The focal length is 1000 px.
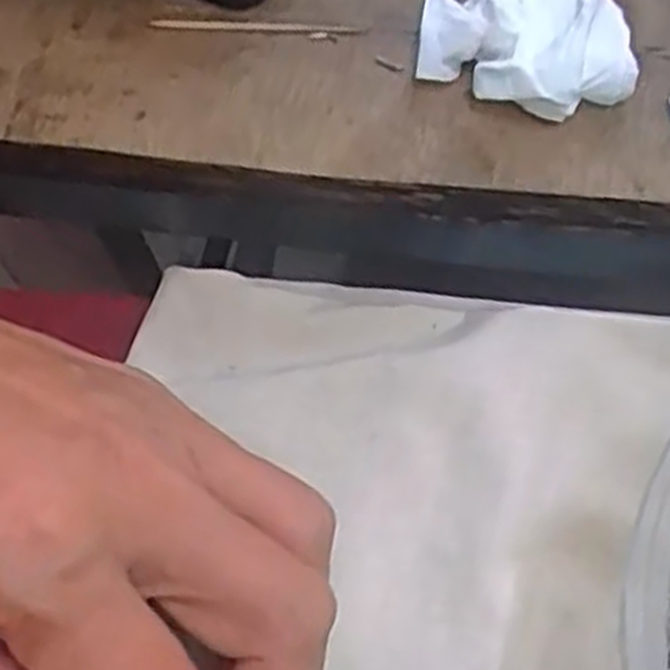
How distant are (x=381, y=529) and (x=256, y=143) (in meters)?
0.103

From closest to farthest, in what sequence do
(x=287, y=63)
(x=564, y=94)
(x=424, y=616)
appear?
(x=424, y=616) → (x=564, y=94) → (x=287, y=63)

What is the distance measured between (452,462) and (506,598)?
33mm

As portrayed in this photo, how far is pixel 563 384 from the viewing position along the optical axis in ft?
0.788

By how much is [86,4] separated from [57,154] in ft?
0.162

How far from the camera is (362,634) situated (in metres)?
0.217

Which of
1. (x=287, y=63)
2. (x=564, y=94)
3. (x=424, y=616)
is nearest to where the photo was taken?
(x=424, y=616)

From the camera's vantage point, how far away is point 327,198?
259 millimetres

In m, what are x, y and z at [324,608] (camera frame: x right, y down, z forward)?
(-0.002, 0.049, 0.181)

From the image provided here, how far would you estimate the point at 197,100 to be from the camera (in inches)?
10.47

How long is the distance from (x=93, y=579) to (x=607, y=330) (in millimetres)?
142

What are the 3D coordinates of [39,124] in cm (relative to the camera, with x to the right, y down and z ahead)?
(-7.6, -5.5, 26.2)

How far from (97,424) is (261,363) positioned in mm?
79

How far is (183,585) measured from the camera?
0.573ft

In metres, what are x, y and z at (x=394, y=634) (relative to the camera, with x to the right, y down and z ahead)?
(0.013, 0.065, 0.216)

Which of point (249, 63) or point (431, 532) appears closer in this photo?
point (431, 532)

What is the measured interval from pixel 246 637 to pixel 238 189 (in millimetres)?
126

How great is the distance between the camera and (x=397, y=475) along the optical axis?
0.759ft

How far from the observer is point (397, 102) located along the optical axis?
0.869ft

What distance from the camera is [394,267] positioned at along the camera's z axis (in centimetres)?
27.9

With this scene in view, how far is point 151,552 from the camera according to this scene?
0.173 m

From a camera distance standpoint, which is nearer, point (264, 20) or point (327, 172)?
point (327, 172)

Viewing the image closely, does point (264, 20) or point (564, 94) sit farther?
point (264, 20)
